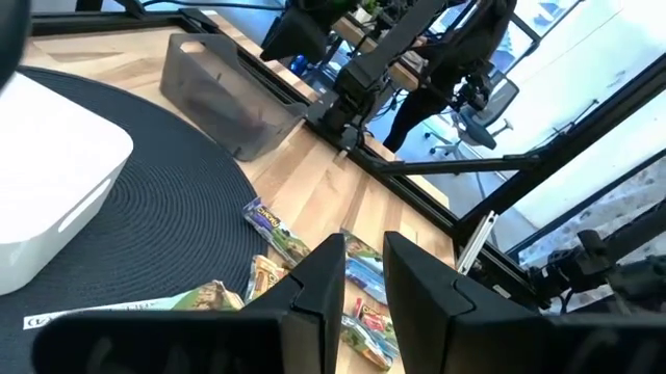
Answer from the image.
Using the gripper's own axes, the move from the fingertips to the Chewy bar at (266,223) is 95 mm to the left, 126 mm down and 280 mm forward.
